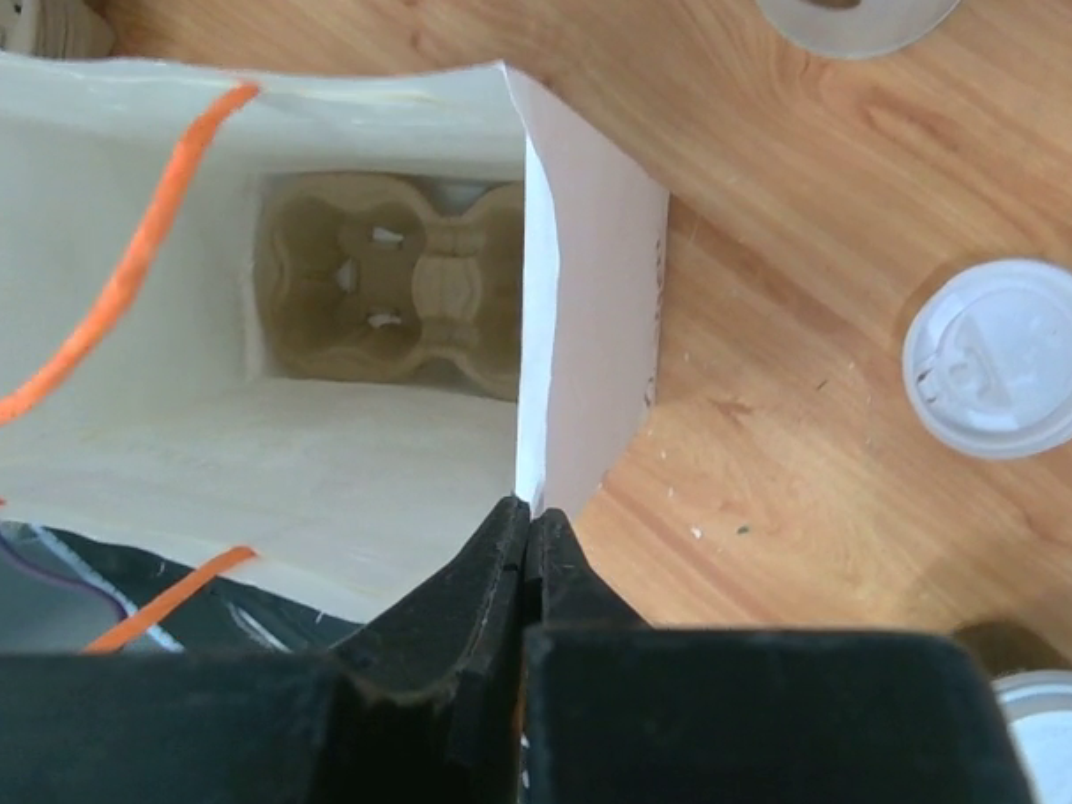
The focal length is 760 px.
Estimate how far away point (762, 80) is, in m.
0.369
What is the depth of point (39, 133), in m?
0.268
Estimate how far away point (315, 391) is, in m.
0.396
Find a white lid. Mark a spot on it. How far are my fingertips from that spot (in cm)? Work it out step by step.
Where the fingertips would meet: at (530, 511), depth ≈ 14.9 cm
White lid: at (1012, 340), depth ≈ 35.4 cm
Forward = object depth - fingertip depth = 35.4 - 14.9 = 20.5 cm
Right of the fingertips ≈ 21.9 cm
Down from the fingertips ≈ -5.5 cm
Total distance = sqrt(forward^2 + right^2 + down^2) = sqrt(20.5^2 + 21.9^2 + (-5.5)^2) = 30.5 cm
